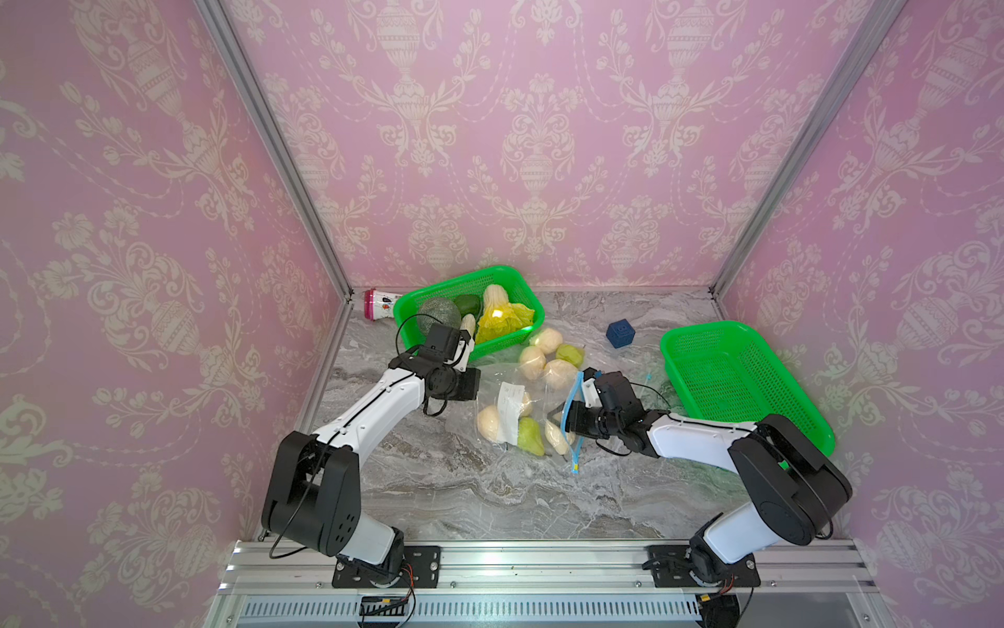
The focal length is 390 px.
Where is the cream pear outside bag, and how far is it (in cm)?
(548, 339), 103.3 cm
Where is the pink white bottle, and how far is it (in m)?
(377, 304), 1.094 m
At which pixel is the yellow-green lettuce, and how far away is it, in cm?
(497, 321), 101.5 cm
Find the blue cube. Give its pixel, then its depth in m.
(620, 333), 1.057 m
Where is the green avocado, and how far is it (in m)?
(466, 303), 1.116 m
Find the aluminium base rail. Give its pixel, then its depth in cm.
(844, 593), 72.6 cm
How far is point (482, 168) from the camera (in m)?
0.948
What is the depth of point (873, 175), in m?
0.737
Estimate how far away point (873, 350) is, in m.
0.738
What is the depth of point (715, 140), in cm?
89.1
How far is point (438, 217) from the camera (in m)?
1.057
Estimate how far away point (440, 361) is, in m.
0.689
